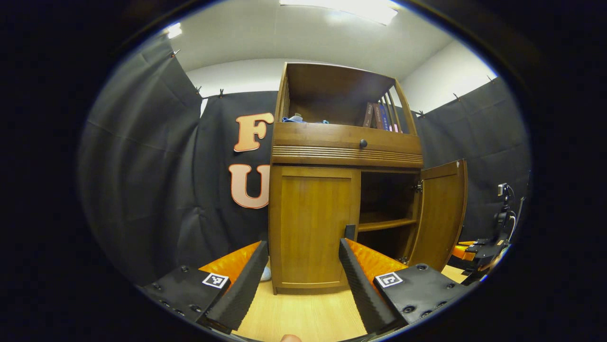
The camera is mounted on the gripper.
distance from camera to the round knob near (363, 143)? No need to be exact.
Its depth is about 44 centimeters.
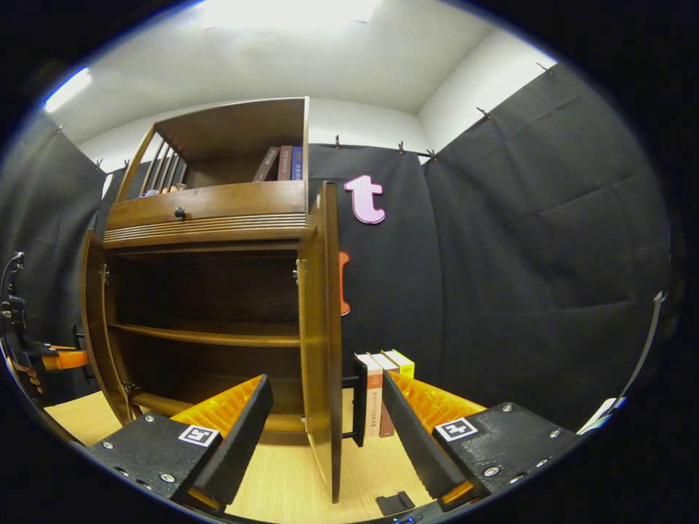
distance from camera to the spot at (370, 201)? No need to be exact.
Its depth is about 118 centimeters.
